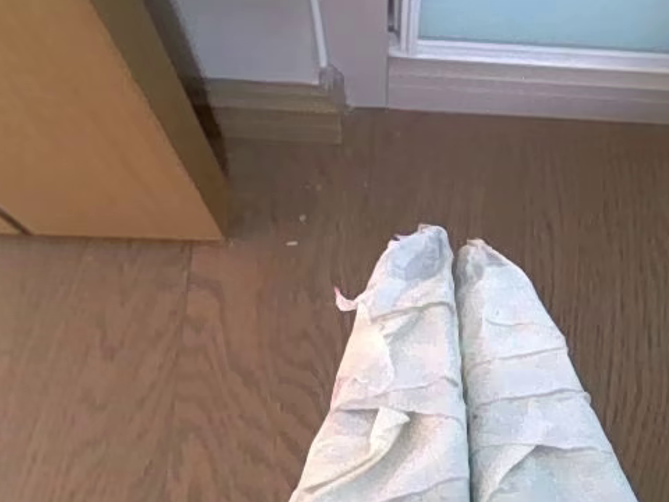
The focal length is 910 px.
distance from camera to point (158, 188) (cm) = 61.5
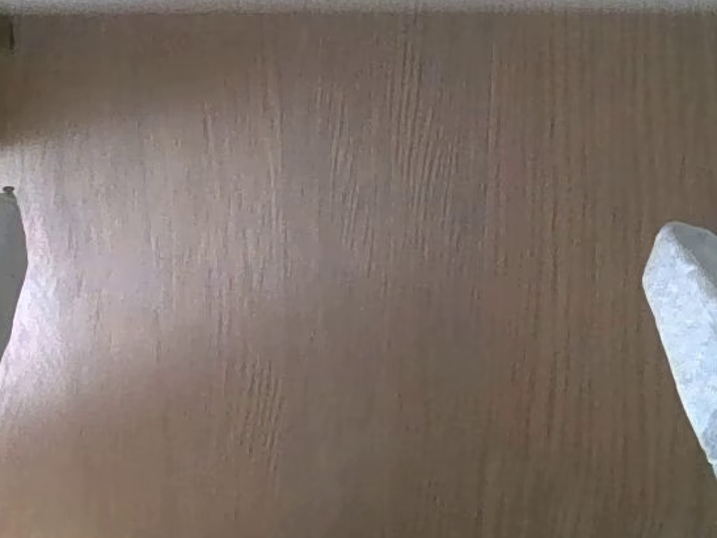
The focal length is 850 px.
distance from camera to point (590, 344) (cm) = 41.8
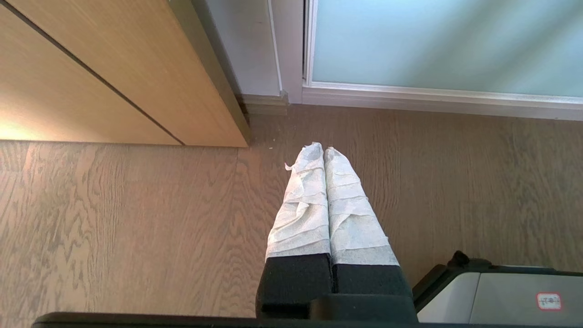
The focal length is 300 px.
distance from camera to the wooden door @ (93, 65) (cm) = 37.9
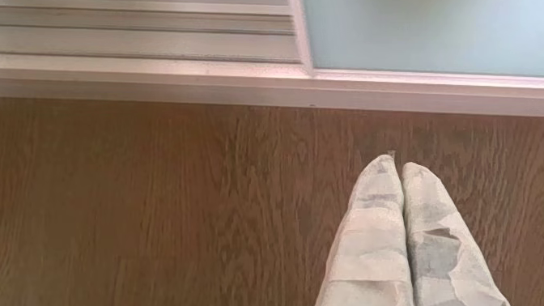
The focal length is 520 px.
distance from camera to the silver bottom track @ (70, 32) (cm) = 77.9
